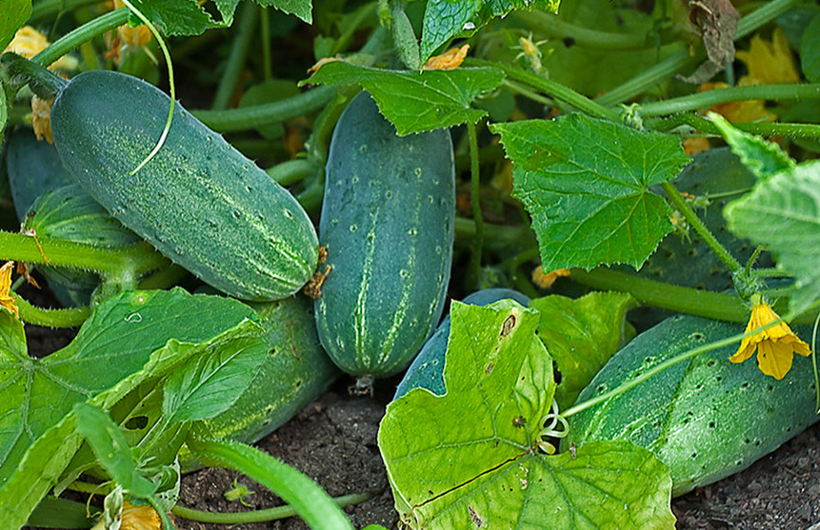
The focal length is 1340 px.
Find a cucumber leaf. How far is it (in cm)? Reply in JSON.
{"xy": [502, 442], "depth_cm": 51.4}
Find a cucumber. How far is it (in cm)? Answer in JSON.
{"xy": [383, 241], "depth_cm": 60.4}
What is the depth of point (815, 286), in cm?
38.6
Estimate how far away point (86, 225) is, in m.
0.573
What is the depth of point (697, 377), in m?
0.548
